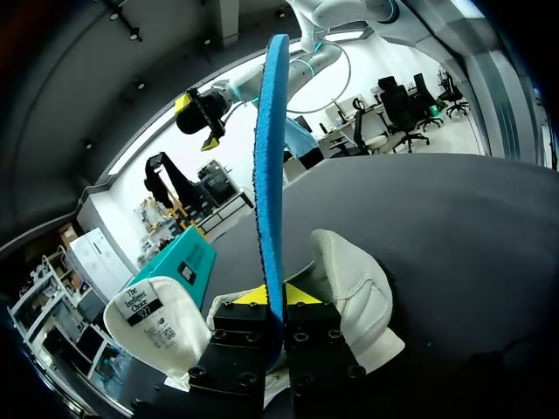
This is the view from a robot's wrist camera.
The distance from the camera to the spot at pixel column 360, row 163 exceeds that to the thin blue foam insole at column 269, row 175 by 484 millimetres.
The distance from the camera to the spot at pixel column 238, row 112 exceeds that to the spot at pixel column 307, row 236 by 2374 millimetres.
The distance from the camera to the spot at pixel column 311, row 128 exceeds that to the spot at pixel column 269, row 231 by 2912 millimetres.
